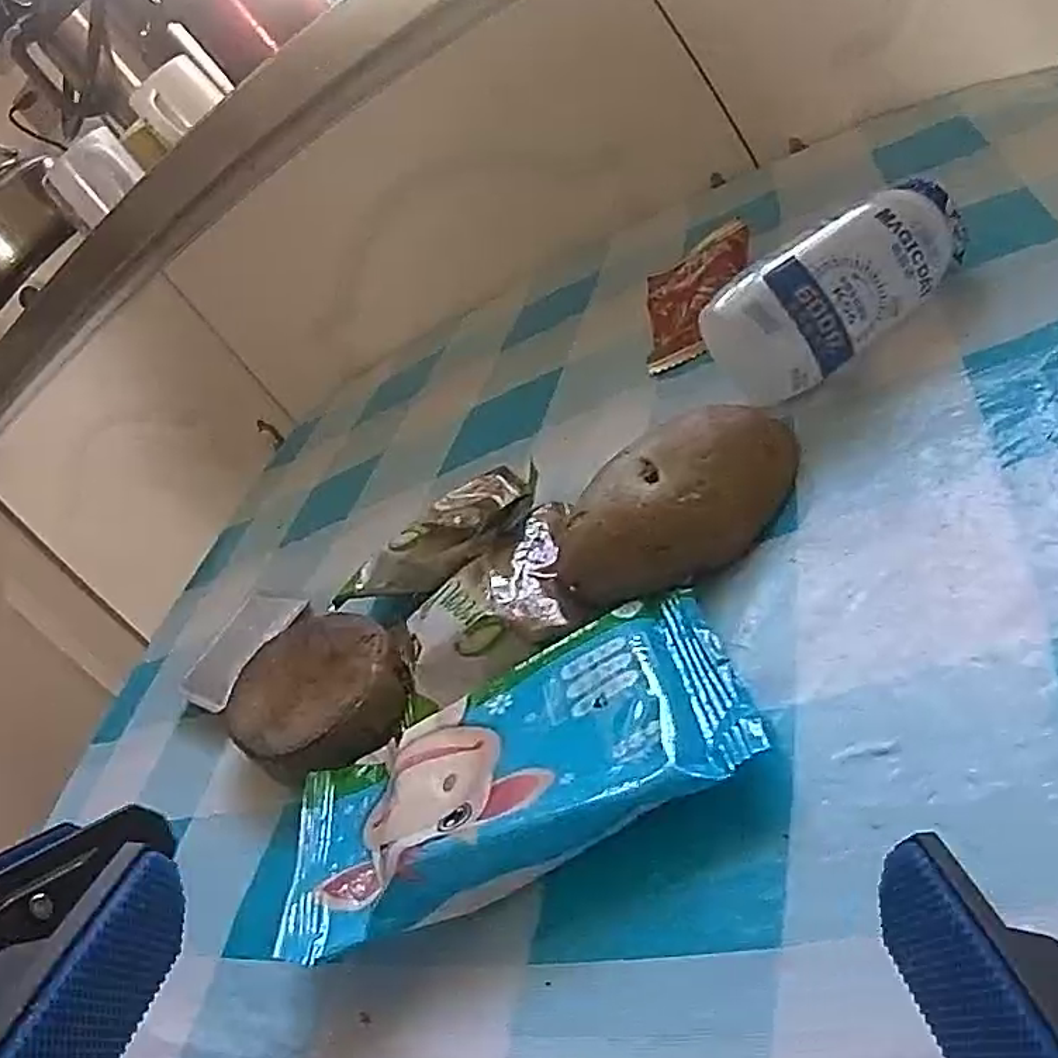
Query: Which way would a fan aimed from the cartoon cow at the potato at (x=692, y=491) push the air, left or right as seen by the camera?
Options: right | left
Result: right
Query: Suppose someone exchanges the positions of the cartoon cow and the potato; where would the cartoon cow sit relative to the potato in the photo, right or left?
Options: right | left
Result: right
